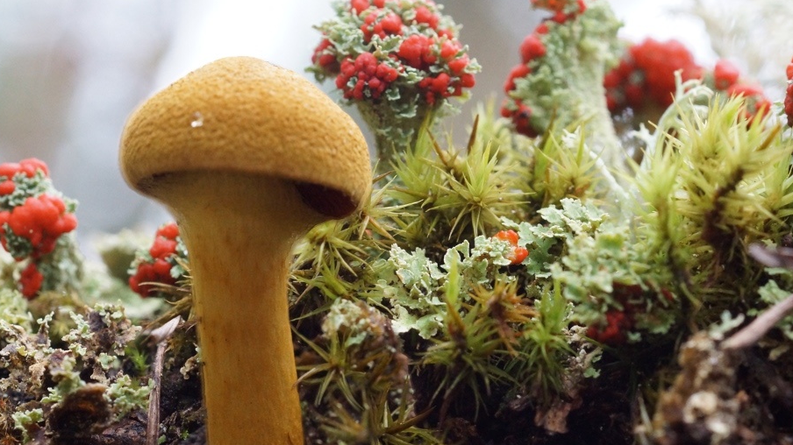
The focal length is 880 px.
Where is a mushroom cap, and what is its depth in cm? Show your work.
Position in the image: (250, 134)
Endpoints: (130, 116), (367, 151)
Span in pixels = √((367 - 130)² + (151 - 116)²) = 240 px
Actual span ≈ 1.6 cm
Depth = focal length × actual span / span in pixels = 880 × 1.6 / 240 = 5.9 cm
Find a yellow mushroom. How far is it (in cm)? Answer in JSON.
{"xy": [246, 237], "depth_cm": 6.4}
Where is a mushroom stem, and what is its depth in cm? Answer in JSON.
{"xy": [243, 321], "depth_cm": 6.6}
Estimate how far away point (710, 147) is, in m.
0.070
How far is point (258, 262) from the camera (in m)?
0.065
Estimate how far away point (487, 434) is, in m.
0.072
